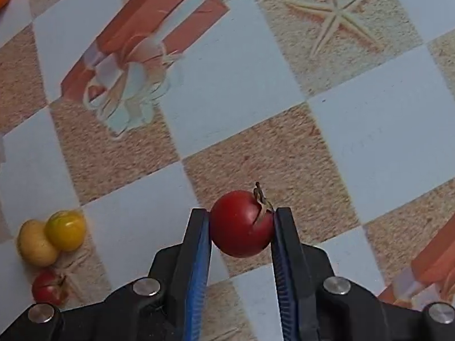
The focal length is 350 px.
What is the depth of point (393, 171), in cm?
14.9
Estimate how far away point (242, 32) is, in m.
0.17
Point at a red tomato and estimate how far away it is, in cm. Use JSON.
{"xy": [236, 230], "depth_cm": 10.5}
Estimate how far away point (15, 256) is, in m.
0.19
